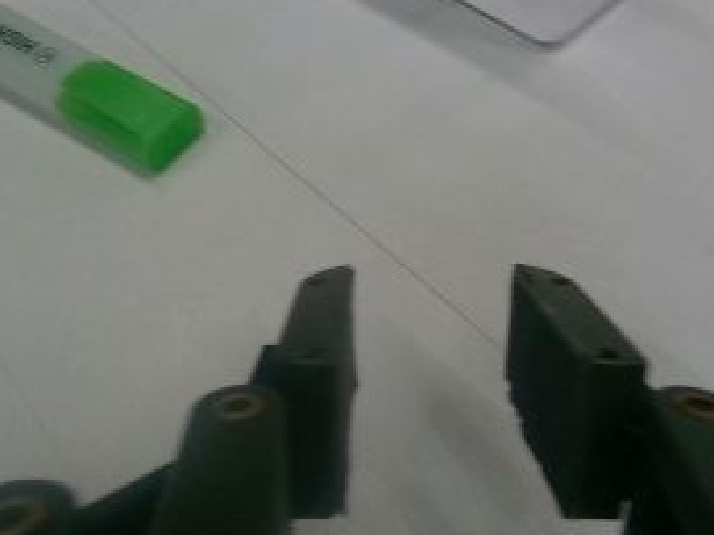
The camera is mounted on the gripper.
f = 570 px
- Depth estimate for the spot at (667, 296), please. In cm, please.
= 14.3
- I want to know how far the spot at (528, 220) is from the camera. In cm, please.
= 15.8
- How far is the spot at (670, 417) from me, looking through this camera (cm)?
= 6.5
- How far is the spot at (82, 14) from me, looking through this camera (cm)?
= 22.1
